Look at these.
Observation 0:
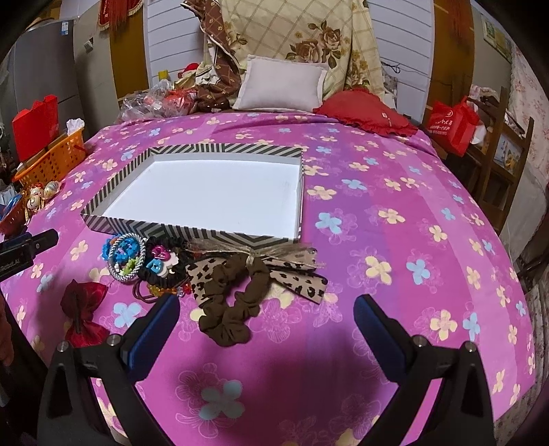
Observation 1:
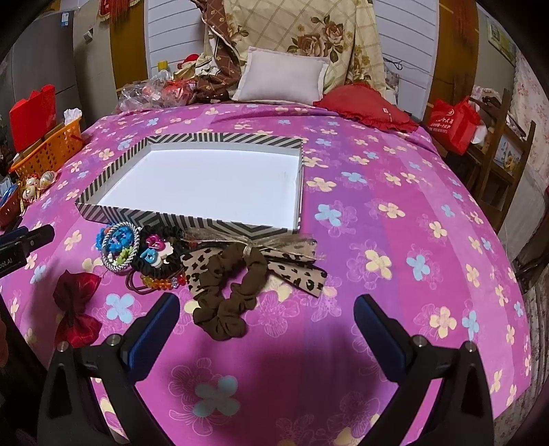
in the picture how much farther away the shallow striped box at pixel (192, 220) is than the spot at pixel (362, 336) approx. 43 millimetres
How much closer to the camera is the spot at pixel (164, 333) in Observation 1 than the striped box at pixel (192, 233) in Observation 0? 128 millimetres
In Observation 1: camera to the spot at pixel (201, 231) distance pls approx. 202 millimetres
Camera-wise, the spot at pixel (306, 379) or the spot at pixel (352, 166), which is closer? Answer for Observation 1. the spot at pixel (306, 379)
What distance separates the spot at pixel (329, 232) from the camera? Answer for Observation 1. approx. 239 millimetres
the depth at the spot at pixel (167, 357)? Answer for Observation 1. approx. 140 millimetres
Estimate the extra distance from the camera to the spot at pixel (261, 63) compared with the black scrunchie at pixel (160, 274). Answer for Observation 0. approx. 606 millimetres
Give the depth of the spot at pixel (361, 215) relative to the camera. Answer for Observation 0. approx. 278 millimetres
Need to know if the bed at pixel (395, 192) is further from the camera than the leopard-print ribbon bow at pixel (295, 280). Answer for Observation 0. yep
